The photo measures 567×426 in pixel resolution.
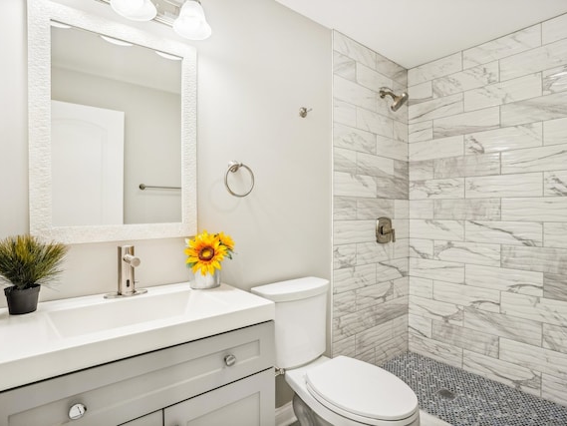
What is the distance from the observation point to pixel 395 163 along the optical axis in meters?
2.65

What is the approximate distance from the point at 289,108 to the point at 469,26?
133 centimetres

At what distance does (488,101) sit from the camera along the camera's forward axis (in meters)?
2.31

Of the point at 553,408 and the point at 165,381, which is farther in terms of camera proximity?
the point at 553,408

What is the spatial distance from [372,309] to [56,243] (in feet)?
6.56

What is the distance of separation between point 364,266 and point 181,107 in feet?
5.26

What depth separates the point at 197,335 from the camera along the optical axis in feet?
3.47

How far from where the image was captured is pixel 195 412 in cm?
107

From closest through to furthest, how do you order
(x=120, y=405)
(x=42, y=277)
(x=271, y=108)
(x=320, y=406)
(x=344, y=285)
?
1. (x=120, y=405)
2. (x=42, y=277)
3. (x=320, y=406)
4. (x=271, y=108)
5. (x=344, y=285)

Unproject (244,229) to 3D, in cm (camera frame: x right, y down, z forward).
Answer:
(-20, 9, 176)

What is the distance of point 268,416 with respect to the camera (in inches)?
49.4

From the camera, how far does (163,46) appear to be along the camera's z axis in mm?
1489

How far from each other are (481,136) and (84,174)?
96.3 inches

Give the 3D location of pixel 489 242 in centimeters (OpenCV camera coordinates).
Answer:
(144, 21, 231)

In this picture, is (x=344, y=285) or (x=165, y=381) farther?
(x=344, y=285)

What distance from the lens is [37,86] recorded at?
1.22m

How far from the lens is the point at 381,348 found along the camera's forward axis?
8.25 ft

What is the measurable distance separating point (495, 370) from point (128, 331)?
2413 mm

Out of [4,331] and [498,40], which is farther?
[498,40]

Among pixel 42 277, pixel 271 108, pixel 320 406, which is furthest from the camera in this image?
pixel 271 108

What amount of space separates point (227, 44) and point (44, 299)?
1384 mm

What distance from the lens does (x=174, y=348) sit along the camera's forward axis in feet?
3.33

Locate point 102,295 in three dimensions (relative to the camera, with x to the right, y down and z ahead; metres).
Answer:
(-0.71, 0.32, 1.33)
